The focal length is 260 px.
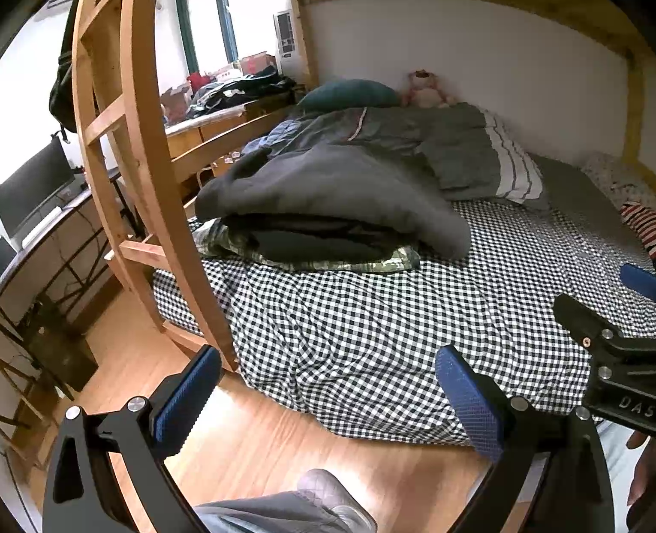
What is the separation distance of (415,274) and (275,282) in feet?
0.89

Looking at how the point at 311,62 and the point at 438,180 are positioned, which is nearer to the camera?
the point at 438,180

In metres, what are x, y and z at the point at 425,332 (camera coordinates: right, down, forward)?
(0.161, 0.108, 0.406)

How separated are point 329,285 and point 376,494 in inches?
24.65

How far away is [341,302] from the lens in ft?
1.51

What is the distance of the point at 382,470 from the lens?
583 millimetres

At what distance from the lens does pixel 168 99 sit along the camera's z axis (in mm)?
1209

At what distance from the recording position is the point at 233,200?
43.5 centimetres

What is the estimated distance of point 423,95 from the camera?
1033 mm

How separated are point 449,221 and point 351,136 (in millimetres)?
503

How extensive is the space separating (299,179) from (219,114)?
89.1 cm

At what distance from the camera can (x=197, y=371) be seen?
8.9 centimetres

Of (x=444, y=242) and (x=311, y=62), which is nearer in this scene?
(x=444, y=242)

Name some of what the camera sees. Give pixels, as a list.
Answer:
- wooden floor (255,446)
- wooden ladder (131,120)

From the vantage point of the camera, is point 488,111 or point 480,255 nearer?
point 480,255

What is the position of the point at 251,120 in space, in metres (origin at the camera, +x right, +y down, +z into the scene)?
(-0.339, -0.652, 1.006)

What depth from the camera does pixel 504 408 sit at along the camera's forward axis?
0.06 m

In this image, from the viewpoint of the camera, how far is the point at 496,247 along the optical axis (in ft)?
1.71
